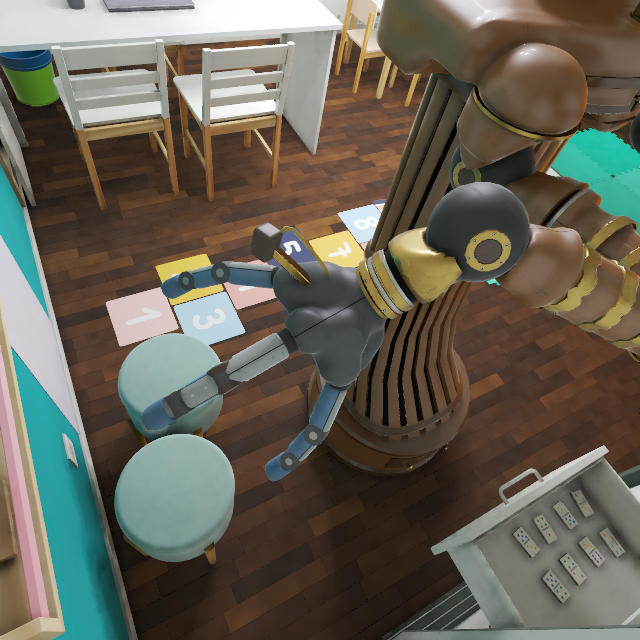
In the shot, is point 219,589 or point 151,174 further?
point 151,174

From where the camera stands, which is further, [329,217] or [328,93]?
[328,93]

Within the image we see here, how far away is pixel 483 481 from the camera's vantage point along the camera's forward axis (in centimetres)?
180.4

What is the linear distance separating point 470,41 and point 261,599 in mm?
1583

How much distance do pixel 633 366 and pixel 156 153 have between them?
279.7 cm

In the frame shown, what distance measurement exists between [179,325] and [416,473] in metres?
1.17

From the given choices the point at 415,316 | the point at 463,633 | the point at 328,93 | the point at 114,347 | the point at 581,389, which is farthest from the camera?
the point at 328,93

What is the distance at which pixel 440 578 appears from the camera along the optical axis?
158.0cm

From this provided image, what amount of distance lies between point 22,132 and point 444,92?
2.46 meters

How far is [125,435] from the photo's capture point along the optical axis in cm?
168.6

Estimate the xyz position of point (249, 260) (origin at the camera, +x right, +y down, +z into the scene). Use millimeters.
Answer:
(-352, -297, 2263)

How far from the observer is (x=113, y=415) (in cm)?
172.1

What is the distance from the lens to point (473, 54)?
2.006ft

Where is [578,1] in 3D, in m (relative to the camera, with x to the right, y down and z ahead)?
(0.389, -0.480, 0.683)

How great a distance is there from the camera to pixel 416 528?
65.42 inches

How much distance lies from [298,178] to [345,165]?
0.34 metres

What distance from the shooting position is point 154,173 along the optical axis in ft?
8.24

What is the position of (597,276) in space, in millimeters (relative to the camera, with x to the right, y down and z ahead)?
(227, -36, 370)

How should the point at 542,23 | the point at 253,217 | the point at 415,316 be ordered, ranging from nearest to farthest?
1. the point at 542,23
2. the point at 415,316
3. the point at 253,217

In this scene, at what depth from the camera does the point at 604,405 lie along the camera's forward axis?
6.904ft

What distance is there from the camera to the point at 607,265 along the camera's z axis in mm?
376

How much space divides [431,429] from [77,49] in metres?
1.89

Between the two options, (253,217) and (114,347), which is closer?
(114,347)
